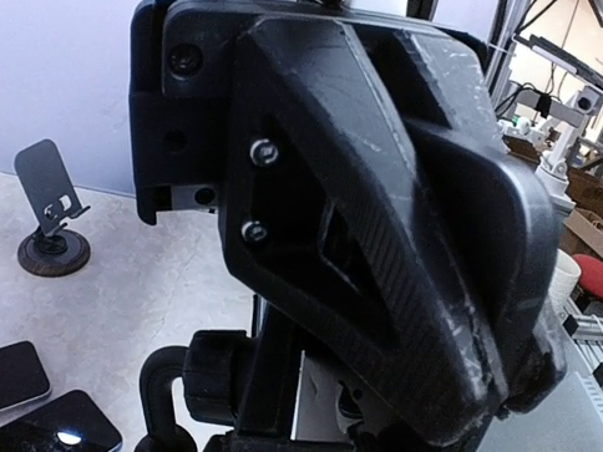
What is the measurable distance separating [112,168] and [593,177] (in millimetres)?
3759

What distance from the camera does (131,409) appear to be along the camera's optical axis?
34.4cm

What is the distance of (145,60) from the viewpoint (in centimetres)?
9.1

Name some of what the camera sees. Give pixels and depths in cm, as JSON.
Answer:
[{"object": "tilted stand", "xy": [50, 199], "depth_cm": 43.6}]

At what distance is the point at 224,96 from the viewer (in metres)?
0.09

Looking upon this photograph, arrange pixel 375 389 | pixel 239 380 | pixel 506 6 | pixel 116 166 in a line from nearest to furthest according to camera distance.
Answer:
1. pixel 375 389
2. pixel 239 380
3. pixel 506 6
4. pixel 116 166

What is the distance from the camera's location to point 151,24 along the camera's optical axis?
0.289 feet

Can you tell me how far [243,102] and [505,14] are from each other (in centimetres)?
66.2

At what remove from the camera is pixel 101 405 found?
0.34 m

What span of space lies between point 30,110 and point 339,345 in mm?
753

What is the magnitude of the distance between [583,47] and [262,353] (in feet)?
16.71

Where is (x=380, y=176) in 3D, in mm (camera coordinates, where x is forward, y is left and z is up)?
(63, -11, 7)

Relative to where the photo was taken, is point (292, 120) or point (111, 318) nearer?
point (292, 120)

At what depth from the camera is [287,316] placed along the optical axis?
102mm

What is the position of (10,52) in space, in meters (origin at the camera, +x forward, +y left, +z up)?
(0.576, 0.475, 0.289)

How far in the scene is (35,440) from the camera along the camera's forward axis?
279mm

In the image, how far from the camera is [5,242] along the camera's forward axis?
1.544 feet

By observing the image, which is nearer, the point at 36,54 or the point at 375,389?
the point at 375,389
